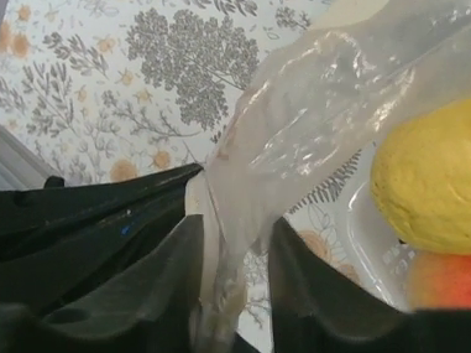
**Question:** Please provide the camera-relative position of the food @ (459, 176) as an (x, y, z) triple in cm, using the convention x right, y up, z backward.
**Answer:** (8.9, -0.5, -19.6)

